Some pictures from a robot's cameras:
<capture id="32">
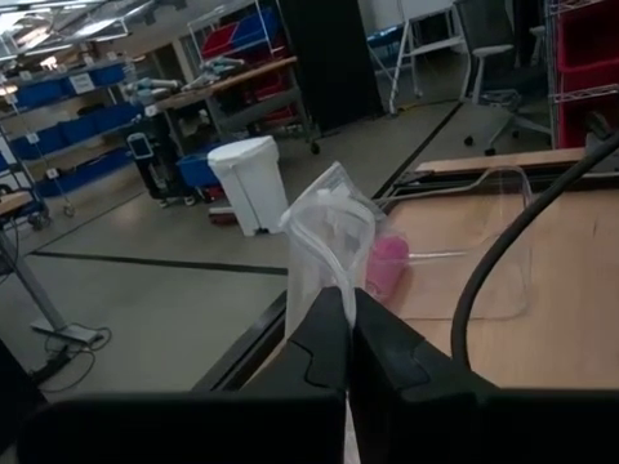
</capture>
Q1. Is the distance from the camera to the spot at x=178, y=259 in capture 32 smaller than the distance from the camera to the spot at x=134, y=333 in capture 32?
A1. No.

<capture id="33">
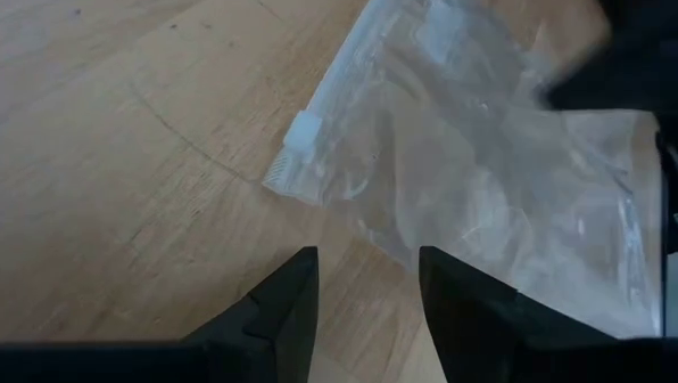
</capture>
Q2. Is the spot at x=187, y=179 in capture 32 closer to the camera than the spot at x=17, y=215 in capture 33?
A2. No.

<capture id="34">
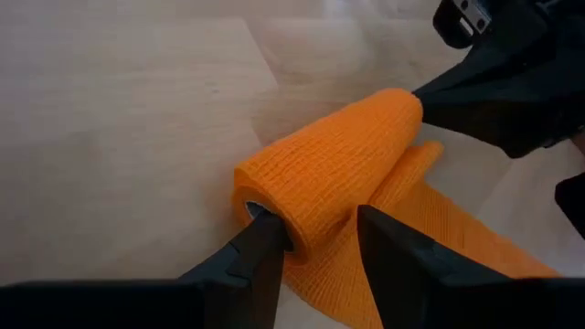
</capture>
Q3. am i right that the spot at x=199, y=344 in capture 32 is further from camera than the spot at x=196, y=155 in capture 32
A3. No.

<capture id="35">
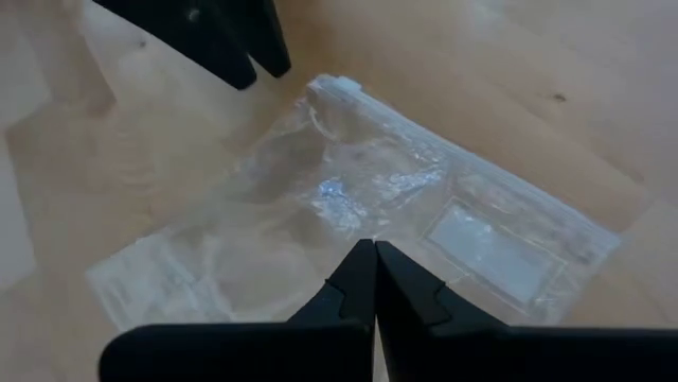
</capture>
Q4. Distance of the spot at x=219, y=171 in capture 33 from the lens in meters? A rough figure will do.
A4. 0.1 m.

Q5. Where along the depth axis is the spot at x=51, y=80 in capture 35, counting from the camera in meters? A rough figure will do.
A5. 0.3 m.

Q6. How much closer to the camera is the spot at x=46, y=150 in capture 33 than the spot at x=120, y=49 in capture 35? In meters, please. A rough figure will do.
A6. 0.2 m.

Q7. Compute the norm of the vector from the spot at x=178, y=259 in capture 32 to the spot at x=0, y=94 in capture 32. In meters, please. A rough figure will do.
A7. 3.5 m.

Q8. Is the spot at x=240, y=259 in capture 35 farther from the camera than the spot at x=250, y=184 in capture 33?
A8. Yes.

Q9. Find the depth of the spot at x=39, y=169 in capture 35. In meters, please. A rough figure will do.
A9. 0.2 m.

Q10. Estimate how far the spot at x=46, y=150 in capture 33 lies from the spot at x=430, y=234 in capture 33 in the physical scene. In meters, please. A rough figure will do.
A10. 0.1 m.

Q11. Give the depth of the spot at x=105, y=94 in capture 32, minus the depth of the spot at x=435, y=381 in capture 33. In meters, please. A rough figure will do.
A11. 5.2 m.

